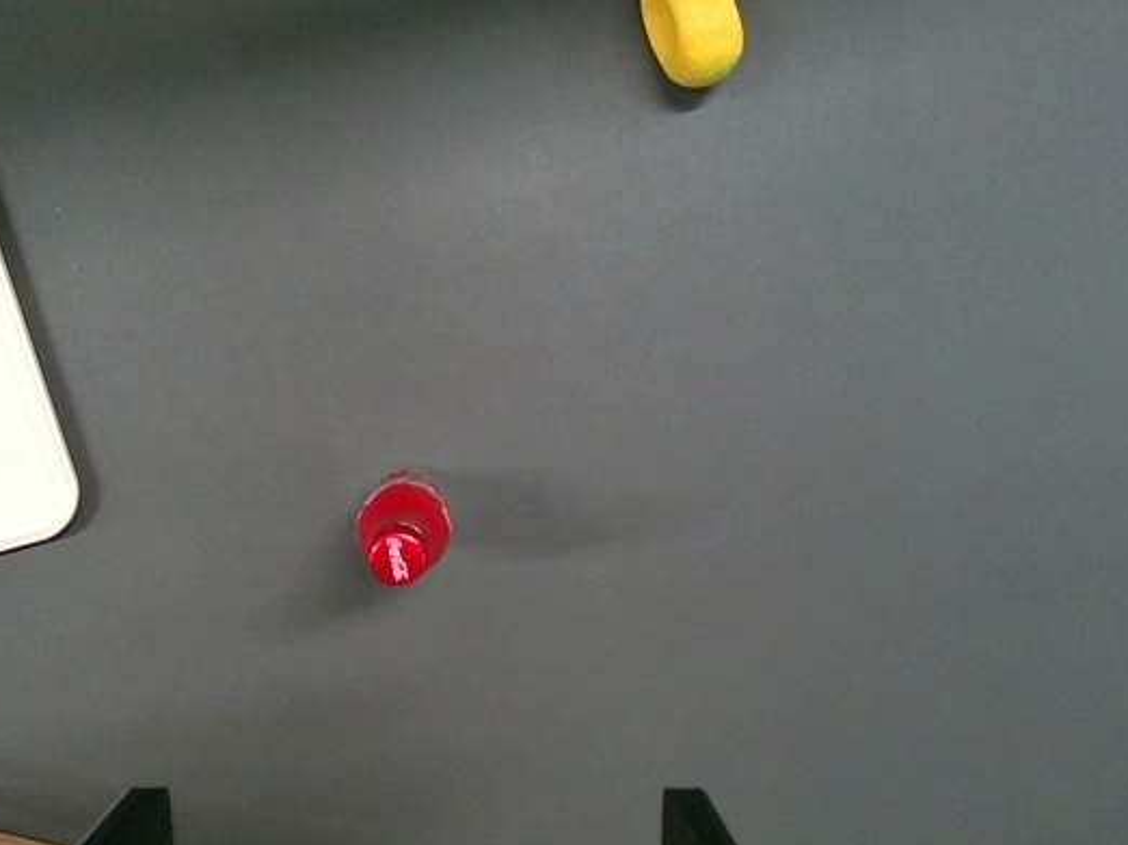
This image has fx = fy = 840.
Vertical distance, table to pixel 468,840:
0 mm
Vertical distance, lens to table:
573 mm
